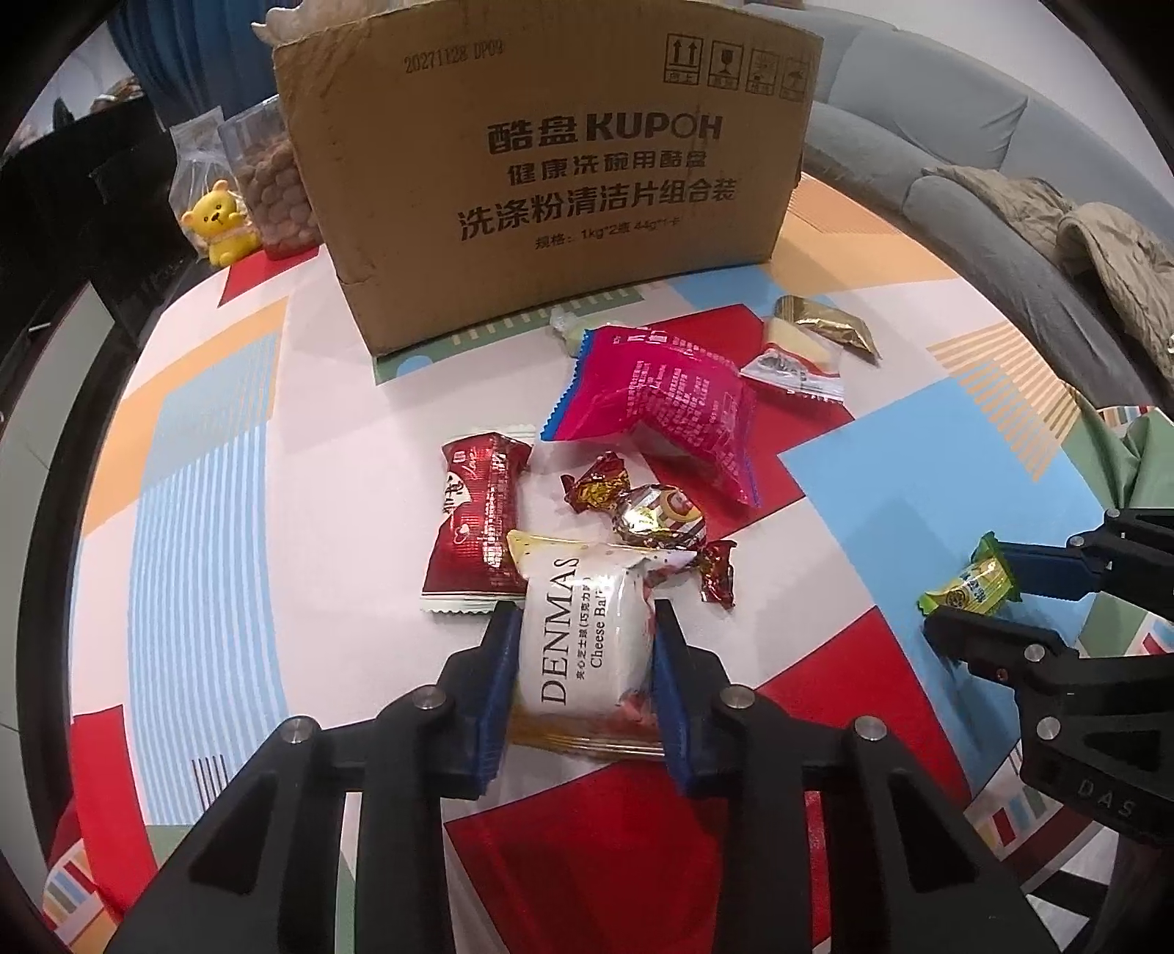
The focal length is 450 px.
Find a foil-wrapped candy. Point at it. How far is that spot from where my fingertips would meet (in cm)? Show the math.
Where the fingertips would meet: at (581, 616), depth ≈ 13.1 cm
Foil-wrapped candy: at (657, 518), depth ≈ 12.7 cm
Forward = object depth - fingertip depth = 12.7 - 13.1 = -0.4 cm
Right of the fingertips ≈ 2.2 cm
Down from the fingertips ≈ -2.9 cm
Distance = √(forward² + right² + down²) = √((-0.4)² + 2.2² + (-2.9)²) = 3.7 cm
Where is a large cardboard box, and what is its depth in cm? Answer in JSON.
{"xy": [547, 169], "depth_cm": 14.0}
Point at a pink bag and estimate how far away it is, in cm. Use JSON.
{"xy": [661, 401], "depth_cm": 13.1}
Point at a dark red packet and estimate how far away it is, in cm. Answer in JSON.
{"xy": [478, 514], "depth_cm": 12.6}
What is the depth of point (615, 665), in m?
0.093
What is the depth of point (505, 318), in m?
0.201
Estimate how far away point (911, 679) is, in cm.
11.2
